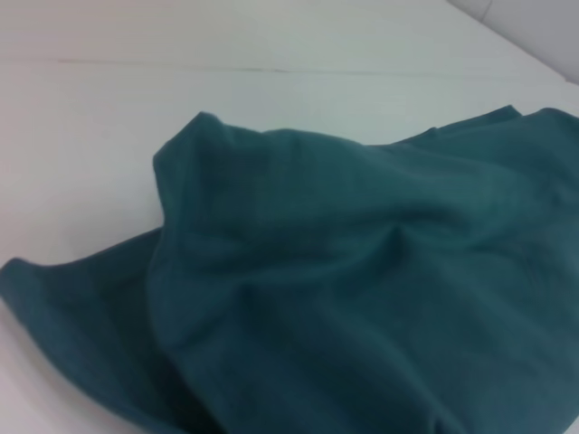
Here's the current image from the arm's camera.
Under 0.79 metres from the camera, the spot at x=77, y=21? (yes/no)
Yes.
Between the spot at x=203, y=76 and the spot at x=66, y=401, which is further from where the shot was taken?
The spot at x=203, y=76.
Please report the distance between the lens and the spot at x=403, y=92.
0.549 metres.
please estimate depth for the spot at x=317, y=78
0.502 metres.
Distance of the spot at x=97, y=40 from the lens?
0.412 metres.
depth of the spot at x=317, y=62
0.533 metres.
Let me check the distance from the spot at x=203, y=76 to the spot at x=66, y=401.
0.292 metres.
